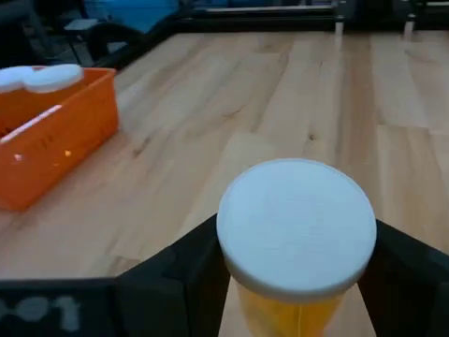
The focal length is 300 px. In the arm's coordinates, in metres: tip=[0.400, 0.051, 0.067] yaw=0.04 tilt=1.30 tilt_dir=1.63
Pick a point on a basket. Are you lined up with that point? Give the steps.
Basket: at (29, 140)
Where the gripper would land, going straight down: (294, 225)
Offset right in the image ≈ -0.185 m
Offset up in the image ≈ 0.111 m
Image right, in the arm's axes = (cos(yaw), sin(yaw)) = (cos(0.04), sin(0.04)) = (0.999, 0.040)
Image up, in the arm's axes = (-sin(yaw), cos(yaw)) = (-0.040, 0.999)
Move = offset right × image right + offset up × image up = -0.185 × (0.999, 0.040) + 0.111 × (-0.040, 0.999) = (-0.189, 0.103) m
Goal = tip + move = (0.400, 0.051) + (-0.189, 0.103) = (0.211, 0.154) m
Length of the move = √((-0.189)² + 0.103²) = 0.215 m
Lined up (within 0.02 m)? 0.215 ≥ 0.02, so no
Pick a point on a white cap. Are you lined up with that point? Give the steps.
White cap: at (297, 233)
Where the gripper would land, going straight down: (294, 225)
Offset right in the image ≈ 0.000 m
Offset up in the image ≈ -0.025 m
Image right, in the arm's axes = (cos(yaw), sin(yaw)) = (cos(0.04), sin(0.04)) = (0.999, 0.040)
Image up, in the arm's axes = (-sin(yaw), cos(yaw)) = (-0.040, 0.999)
Move = offset right × image right + offset up × image up = 0.000 × (0.999, 0.040) + (-0.025) × (-0.040, 0.999) = (0.001, -0.025) m
Goal = tip + move = (0.400, 0.051) + (0.001, -0.025) = (0.401, 0.026) m
Length of the move = √(0.001² + (-0.025)²) = 0.025 m
Lined up (within 0.02 m)? 0.025 ≥ 0.02, so no
